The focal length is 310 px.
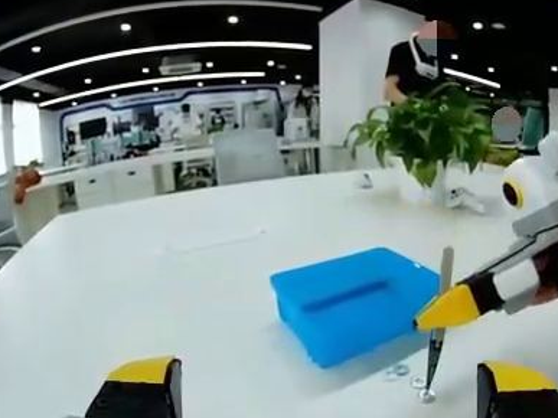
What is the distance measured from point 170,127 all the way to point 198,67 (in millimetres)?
1155

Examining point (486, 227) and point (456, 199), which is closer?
point (486, 227)

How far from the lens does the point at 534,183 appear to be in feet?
0.560

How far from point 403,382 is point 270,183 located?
0.947 metres

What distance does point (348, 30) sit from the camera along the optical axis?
2946mm

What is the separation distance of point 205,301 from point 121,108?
563.2cm

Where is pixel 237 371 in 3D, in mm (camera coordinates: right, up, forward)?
(-46, -155, 265)

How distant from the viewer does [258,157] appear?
1868mm

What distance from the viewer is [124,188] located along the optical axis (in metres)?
2.416

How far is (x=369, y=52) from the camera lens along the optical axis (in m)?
2.819

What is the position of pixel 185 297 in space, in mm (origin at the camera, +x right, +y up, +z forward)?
(-135, -122, 403)

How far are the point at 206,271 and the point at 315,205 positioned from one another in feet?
1.344

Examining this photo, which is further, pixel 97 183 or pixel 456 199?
pixel 97 183

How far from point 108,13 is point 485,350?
172.58 inches

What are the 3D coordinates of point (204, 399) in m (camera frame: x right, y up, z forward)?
(-0.075, -0.168, 0.230)

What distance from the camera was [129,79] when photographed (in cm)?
481.2

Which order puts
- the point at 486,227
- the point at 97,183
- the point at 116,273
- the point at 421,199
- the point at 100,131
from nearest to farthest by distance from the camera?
the point at 116,273 → the point at 486,227 → the point at 421,199 → the point at 97,183 → the point at 100,131

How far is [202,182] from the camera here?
15.163ft

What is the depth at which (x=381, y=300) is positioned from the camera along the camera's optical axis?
355 mm

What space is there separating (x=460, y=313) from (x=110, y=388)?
0.690 feet

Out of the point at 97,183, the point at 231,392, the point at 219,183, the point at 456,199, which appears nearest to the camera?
the point at 231,392

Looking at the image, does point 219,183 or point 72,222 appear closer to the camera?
point 72,222

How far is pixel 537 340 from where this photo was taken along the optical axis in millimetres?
220
